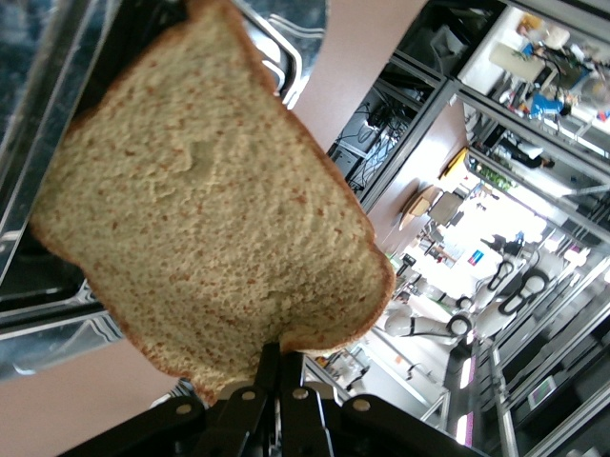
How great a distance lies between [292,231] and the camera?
5.57 inches

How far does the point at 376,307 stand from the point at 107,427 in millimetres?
859

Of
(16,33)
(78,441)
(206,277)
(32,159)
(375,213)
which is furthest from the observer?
(375,213)

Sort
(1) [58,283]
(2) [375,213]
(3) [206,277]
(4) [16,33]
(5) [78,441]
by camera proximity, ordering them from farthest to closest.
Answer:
(2) [375,213]
(5) [78,441]
(1) [58,283]
(3) [206,277]
(4) [16,33]

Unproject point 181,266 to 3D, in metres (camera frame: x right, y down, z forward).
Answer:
(-0.049, 0.014, 0.144)

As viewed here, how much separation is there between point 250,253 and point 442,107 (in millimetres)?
1276

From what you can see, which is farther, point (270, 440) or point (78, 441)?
point (78, 441)

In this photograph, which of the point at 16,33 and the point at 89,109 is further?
the point at 89,109

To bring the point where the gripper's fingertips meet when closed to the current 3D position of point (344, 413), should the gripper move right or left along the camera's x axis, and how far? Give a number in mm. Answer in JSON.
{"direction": "right", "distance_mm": 22}

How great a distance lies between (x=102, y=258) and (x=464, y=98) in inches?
53.09

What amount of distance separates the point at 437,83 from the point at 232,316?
1330mm

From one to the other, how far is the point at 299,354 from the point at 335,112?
566 mm

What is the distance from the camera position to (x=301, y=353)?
0.487 feet

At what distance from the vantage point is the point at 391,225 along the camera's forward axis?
1.90 metres

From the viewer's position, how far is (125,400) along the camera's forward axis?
752mm

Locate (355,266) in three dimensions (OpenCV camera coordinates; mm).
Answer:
(19, 14, 144)

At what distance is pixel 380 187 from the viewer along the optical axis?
1336 mm

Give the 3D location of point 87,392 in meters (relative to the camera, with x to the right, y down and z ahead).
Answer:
(-0.369, 0.273, 0.612)

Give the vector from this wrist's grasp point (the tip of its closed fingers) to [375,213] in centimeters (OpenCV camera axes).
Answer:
(28.0, -12.4, 130.2)

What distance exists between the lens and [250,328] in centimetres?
14.9

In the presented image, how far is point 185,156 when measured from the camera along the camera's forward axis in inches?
5.29

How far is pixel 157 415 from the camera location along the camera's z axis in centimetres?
10.5

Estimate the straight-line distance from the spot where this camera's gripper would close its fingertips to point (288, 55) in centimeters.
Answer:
14.7

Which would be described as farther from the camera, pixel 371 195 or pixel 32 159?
pixel 371 195

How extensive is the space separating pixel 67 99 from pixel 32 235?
0.06 m

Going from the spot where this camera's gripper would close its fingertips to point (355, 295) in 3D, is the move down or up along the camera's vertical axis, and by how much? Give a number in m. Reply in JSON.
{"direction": "up", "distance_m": 0.034}

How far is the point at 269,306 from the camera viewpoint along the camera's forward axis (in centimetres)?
14.6
